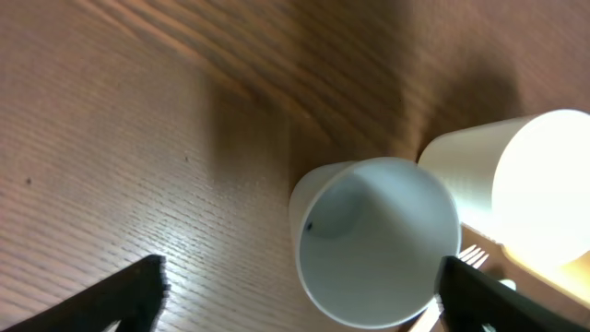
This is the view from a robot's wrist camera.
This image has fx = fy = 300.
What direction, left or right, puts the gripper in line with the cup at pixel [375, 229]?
Right.
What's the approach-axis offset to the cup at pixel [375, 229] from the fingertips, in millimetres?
About 90mm.
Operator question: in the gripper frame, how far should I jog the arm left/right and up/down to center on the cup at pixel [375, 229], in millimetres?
53mm right and 53mm down.
